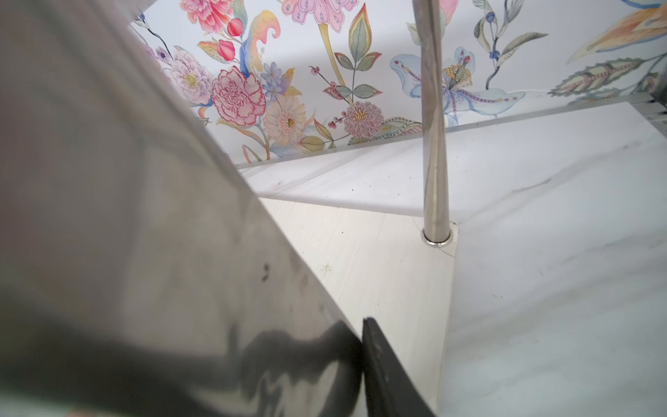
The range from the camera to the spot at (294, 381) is 8.5 centimetres.
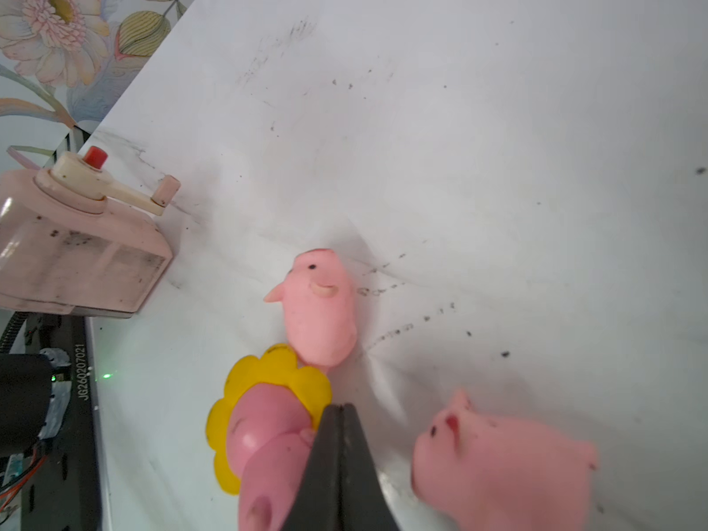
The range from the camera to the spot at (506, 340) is 11.4 centimetres.
